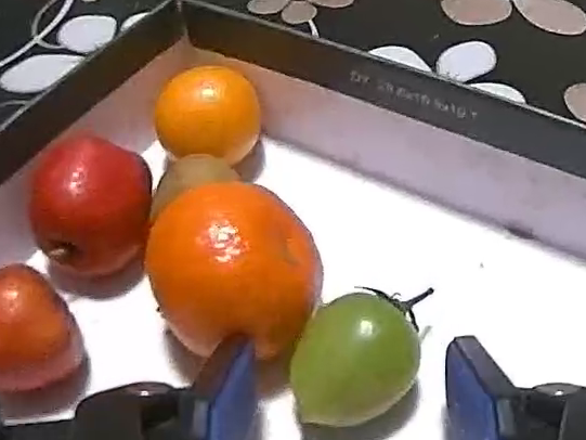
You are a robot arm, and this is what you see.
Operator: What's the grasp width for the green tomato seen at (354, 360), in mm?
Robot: 27
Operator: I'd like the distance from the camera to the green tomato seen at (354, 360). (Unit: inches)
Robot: 6.4
